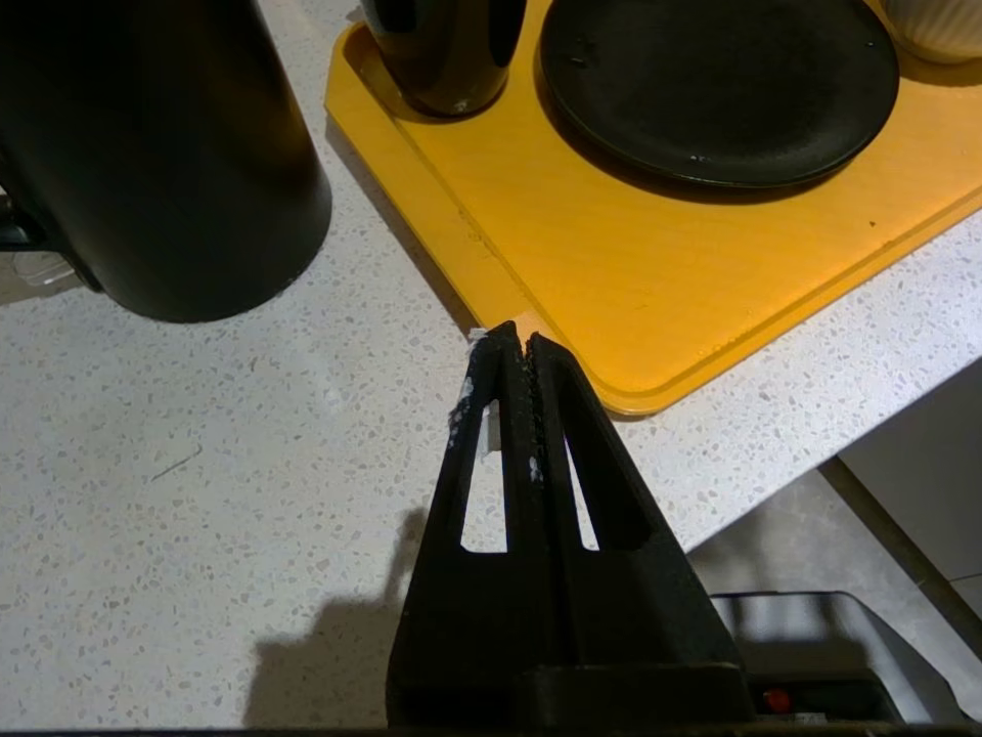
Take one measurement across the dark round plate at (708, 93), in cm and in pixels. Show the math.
Physical size ≈ 20.2 cm
Edges: (548, 93), (896, 93)
Apparent size = 896 − 548 = 348 px
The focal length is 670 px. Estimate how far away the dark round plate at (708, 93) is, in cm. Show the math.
Distance = focal length × physical size / apparent size = 670 × 20.2 / 348 = 38.9 cm
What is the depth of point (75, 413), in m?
0.330
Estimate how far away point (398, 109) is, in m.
0.413
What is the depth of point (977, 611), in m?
0.988
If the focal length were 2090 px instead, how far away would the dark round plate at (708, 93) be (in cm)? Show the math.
Distance = focal length × physical size / apparent size = 2090 × 20.2 / 348 = 121.3 cm
